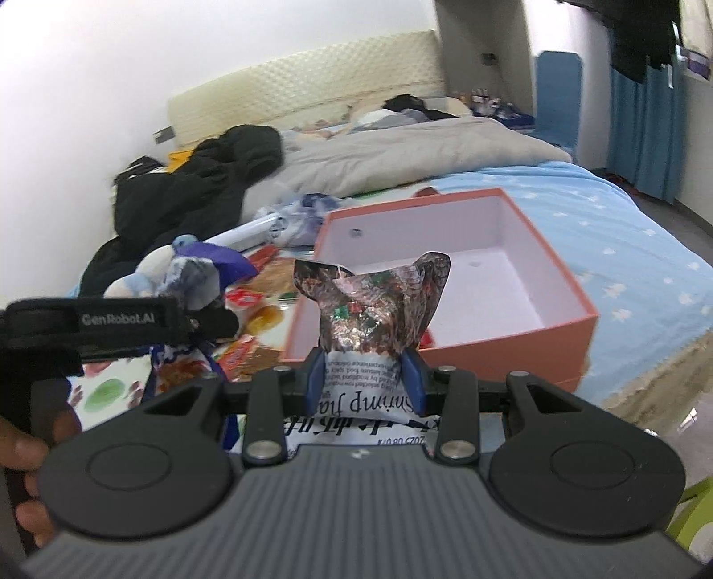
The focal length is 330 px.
[INFO] straight-line distance the surface at column 426, row 477 to the surface at column 345, row 146 (mm): 1135
[INFO] camera depth of the surface at column 356, row 76 (mm): 1807
[INFO] the surface at column 426, row 234 depth (mm): 576
[INFO] depth to the surface at column 426, row 477 (mm): 49
[INFO] the surface at column 616, row 131 z-depth (mm): 1640
[INFO] camera depth of the surface at column 613, row 155 (mm): 1762
